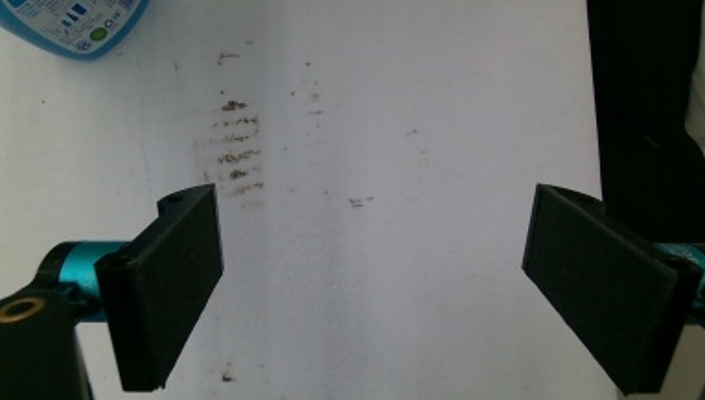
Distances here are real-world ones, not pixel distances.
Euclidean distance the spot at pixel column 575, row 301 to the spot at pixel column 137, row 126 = 270 millimeters
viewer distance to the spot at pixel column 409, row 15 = 265 millimeters
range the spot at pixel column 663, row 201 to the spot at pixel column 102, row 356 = 489 millimeters
